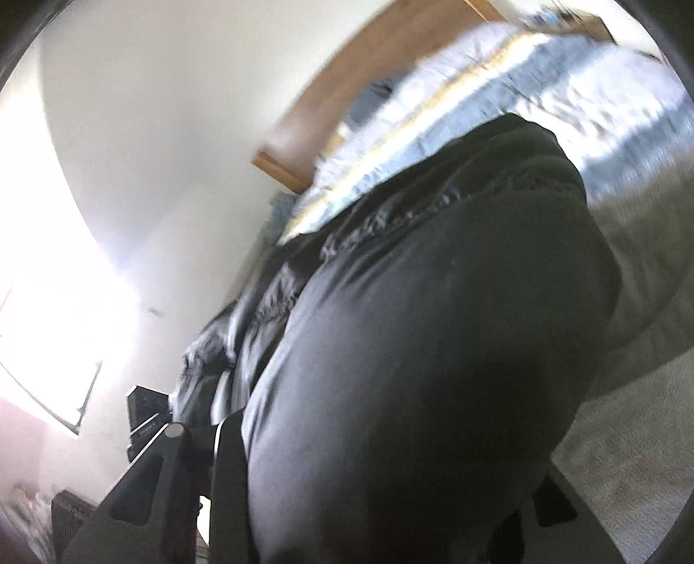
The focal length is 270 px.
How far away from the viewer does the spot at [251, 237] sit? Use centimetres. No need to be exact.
198 centimetres
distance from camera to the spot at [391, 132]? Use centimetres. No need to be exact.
102 centimetres
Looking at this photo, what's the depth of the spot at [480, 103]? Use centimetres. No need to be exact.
50 centimetres
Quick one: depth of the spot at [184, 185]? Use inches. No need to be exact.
64 inches
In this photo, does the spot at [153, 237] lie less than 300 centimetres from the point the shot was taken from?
yes
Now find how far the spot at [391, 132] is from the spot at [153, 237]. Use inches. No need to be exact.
60 inches
